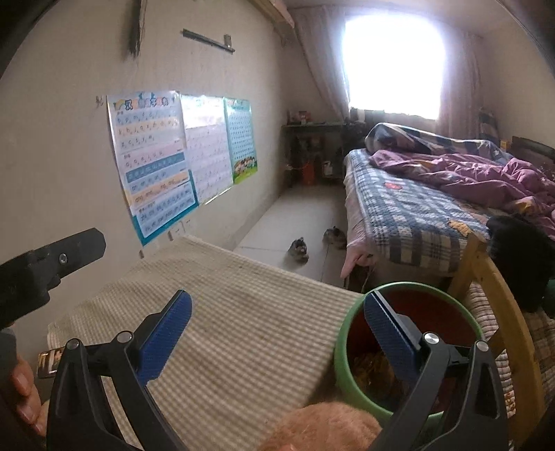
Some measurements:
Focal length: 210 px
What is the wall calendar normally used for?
It is used for keeping track of dates.

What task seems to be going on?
Possibly moving something with a gripper, but it's unclear

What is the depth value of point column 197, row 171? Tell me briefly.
It's about 1001 millimetres away.

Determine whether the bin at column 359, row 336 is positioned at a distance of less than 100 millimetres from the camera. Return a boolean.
False

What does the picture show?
A gripper is held over a striped surface in a room with a bed, a bright window, wall charts and a green tub.

